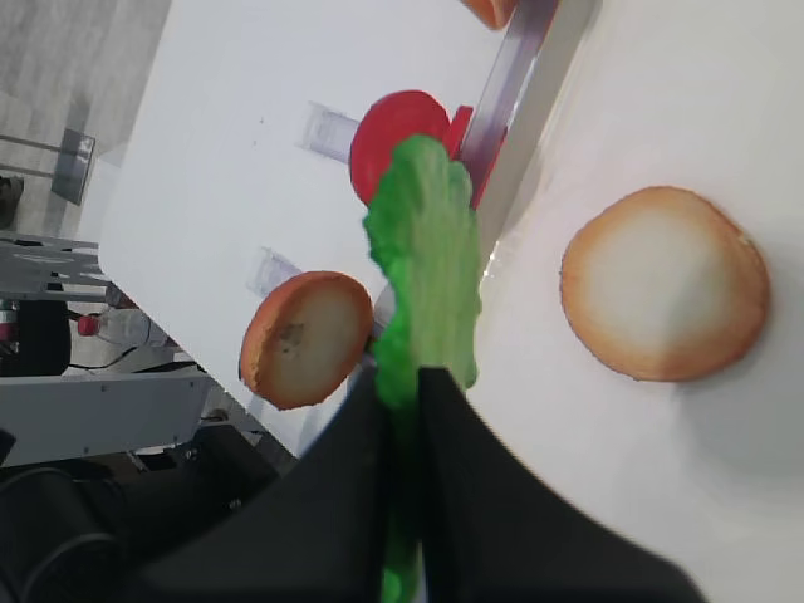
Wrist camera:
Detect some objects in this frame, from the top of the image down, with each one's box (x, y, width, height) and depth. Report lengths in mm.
1. round bread bun: [560, 186, 210, 196], 304 mm
2. round bread bun: [240, 271, 132, 139], 386 mm

